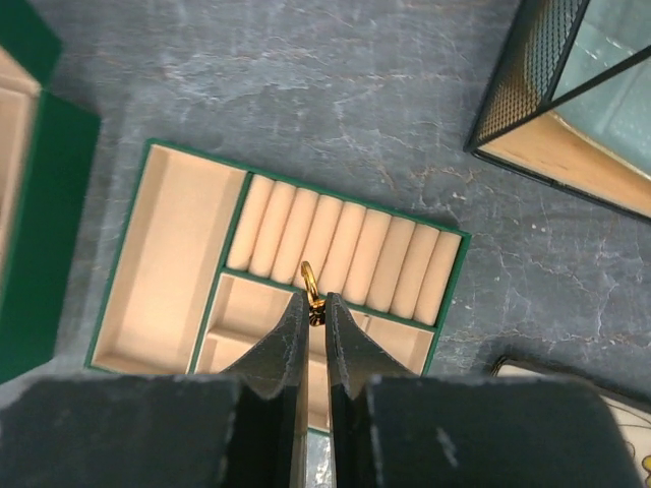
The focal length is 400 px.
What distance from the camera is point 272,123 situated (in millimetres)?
271

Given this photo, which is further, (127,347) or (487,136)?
(127,347)

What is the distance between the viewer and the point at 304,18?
0.881 ft

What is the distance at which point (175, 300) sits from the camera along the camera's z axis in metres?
0.271

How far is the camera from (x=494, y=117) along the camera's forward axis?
9.44 inches

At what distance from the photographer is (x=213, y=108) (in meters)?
0.270

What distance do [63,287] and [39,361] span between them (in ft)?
0.165

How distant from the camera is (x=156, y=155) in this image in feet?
0.832

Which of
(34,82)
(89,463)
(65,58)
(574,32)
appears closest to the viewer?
(89,463)

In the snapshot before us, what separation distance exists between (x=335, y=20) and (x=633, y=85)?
195 mm

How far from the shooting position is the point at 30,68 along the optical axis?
0.200 meters

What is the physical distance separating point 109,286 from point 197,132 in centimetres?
11.6

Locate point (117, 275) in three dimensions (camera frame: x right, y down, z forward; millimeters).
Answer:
(-132, 19, 253)

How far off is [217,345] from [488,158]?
0.738ft

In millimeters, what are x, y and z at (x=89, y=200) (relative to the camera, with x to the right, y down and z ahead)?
(-161, -30, 271)

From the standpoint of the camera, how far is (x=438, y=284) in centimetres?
25.9

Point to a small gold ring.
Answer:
(310,282)

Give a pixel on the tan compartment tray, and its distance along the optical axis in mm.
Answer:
(172, 244), 269 mm

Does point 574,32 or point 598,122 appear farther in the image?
point 598,122
